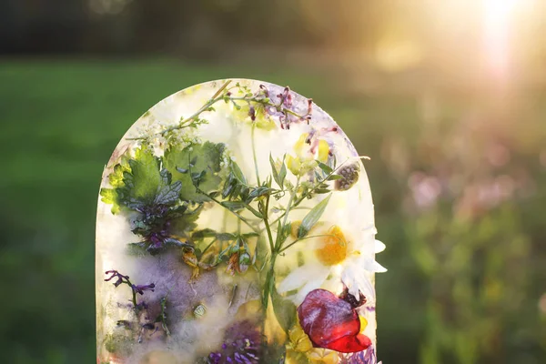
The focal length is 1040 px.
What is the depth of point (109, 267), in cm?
39.5
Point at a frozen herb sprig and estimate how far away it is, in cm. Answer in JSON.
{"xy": [247, 102], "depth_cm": 40.1}
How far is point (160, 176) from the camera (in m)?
0.392
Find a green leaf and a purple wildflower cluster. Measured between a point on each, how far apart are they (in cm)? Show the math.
Green leaf: at (140, 183), depth ≈ 39.2 cm
Purple wildflower cluster: at (280, 106), depth ≈ 40.2 cm
Gap across the image ≈ 6.1 cm
Depth gap = 40.2 − 39.2 = 1.0 cm
Distance = √(gap across the image² + depth gap²) = √(6.1² + 1.0²) = 6.2 cm
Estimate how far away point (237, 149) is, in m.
0.395
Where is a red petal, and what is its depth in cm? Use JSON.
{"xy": [331, 322], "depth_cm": 39.5}
